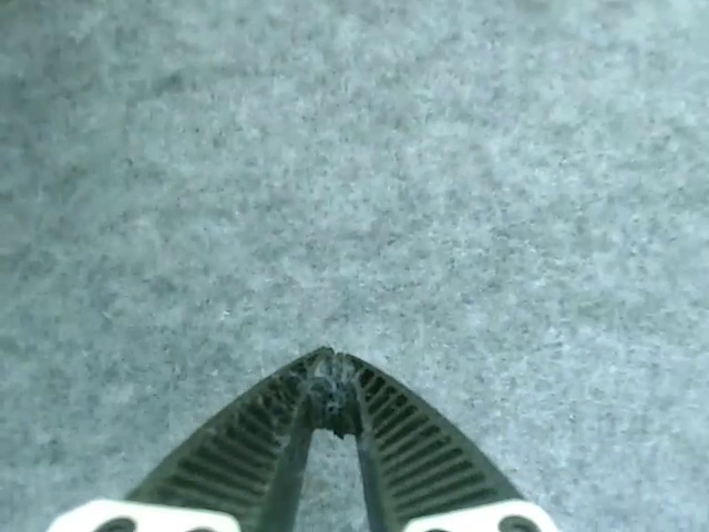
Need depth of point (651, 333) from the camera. Roughly 14 centimetres.
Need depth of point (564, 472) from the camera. Roughly 13 centimetres.
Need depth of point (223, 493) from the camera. Roughly 8 centimetres.
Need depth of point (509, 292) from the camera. Roughly 14 centimetres.
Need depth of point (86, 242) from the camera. Roughly 14 centimetres.
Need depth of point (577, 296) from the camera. Roughly 14 centimetres.
